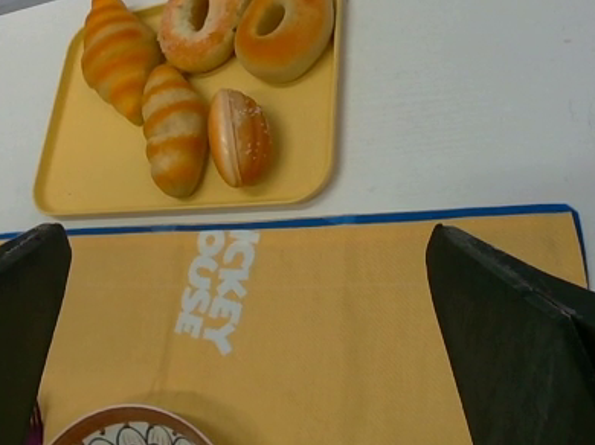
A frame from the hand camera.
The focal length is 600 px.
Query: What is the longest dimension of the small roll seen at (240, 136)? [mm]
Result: I make the small roll seen at (240, 136) about 76 mm.
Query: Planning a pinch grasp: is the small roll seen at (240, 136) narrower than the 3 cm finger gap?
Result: no
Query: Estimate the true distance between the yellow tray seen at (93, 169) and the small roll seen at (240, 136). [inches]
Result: About 7.3 in apart.
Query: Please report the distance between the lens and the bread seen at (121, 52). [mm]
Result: Depth: 558 mm.
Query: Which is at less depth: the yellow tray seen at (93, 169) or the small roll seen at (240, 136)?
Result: The small roll is closest.
